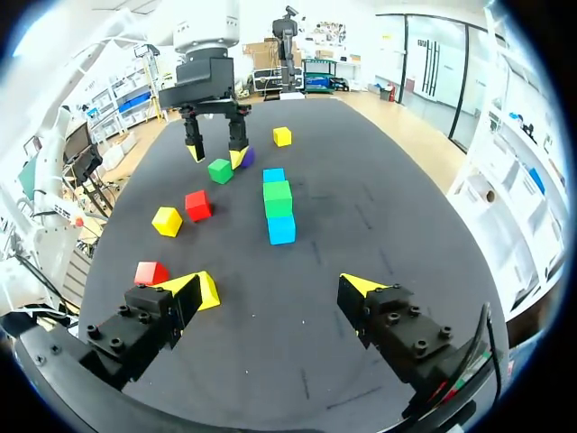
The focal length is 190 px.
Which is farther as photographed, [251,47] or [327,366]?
[251,47]

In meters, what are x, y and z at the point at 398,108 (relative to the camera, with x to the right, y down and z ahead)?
(2.523, -2.074, 2.898)

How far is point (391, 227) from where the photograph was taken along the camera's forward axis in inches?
9.24

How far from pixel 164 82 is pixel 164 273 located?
230.0 cm

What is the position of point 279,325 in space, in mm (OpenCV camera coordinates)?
(4, 116, 167)

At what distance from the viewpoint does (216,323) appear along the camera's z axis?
0.168 metres

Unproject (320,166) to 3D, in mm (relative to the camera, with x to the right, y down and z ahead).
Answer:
(81, -79, 336)

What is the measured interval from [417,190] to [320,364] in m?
0.322

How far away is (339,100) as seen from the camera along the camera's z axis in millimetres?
622

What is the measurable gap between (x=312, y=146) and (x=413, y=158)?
200.5cm

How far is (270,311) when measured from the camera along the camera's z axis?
177 mm

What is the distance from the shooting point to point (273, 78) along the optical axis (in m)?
2.915

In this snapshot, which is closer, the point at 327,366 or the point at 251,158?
the point at 327,366

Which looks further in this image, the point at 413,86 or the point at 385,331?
the point at 413,86

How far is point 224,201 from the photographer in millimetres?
290

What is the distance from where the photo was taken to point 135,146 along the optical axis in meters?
2.408

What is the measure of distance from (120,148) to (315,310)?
3.286m

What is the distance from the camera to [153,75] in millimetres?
2706

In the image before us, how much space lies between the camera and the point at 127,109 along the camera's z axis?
286.0 centimetres

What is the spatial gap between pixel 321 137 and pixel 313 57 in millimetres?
4248

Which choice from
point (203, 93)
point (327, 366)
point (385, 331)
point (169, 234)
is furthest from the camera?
point (169, 234)

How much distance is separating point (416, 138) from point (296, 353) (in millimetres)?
2938

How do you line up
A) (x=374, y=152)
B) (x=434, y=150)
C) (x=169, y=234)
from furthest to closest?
(x=434, y=150) > (x=374, y=152) > (x=169, y=234)
